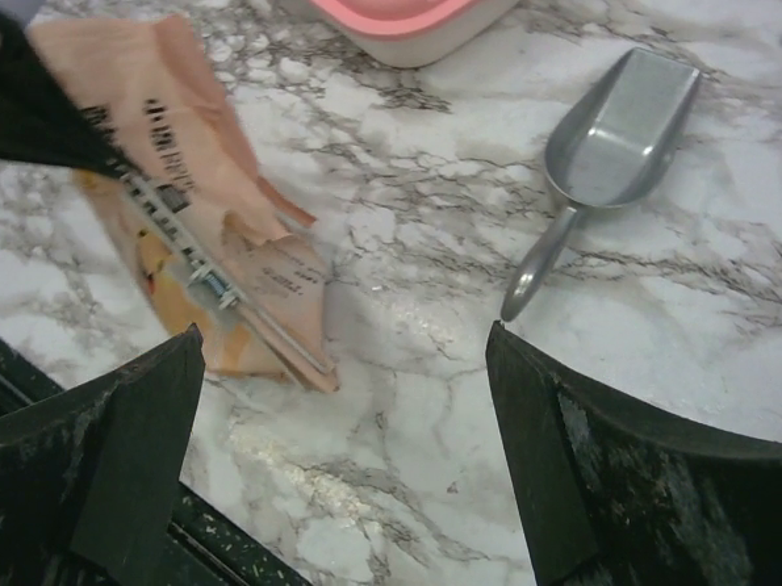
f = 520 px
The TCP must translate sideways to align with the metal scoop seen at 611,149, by 19.9 cm right.
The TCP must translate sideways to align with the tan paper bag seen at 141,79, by 12.3 cm left.
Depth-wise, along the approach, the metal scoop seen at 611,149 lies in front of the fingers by 24.7 cm.
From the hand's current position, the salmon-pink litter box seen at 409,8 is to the right.
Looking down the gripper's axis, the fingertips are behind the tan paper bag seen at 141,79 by 19.8 cm.
